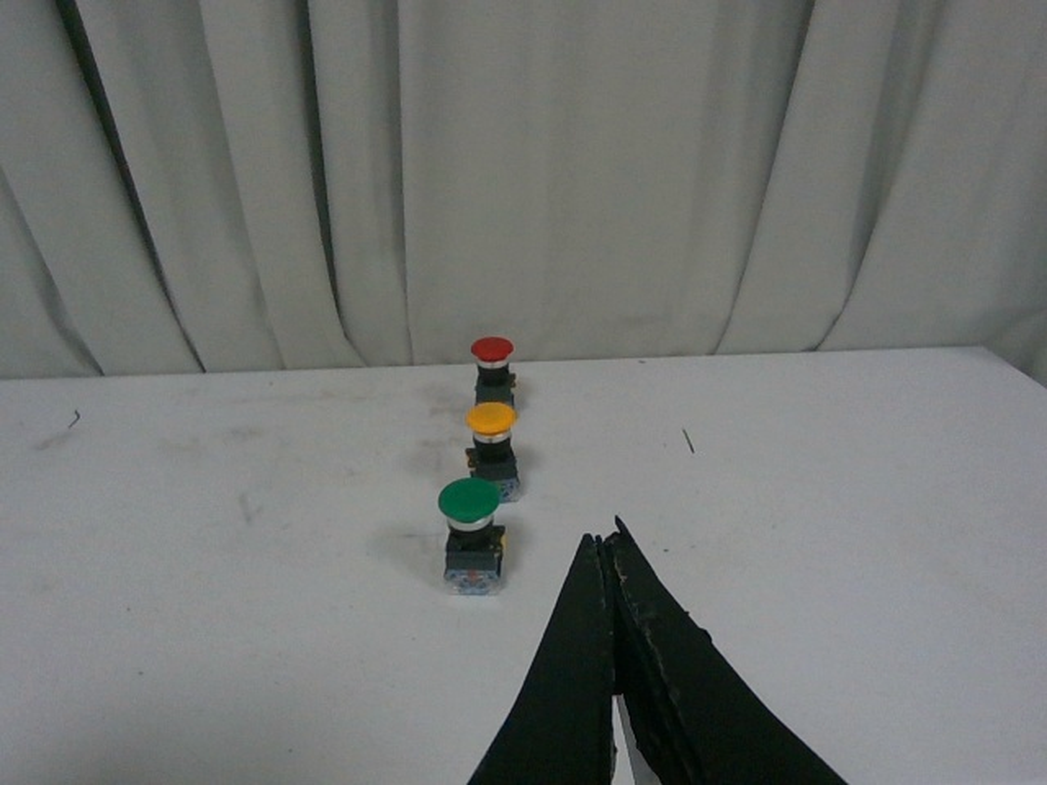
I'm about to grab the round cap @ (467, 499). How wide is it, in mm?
36 mm
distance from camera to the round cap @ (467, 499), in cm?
40.1 cm
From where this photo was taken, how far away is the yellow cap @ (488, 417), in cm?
48.0 cm
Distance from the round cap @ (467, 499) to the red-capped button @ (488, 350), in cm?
20.7 cm
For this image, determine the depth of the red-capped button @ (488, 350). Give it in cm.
57.9 cm
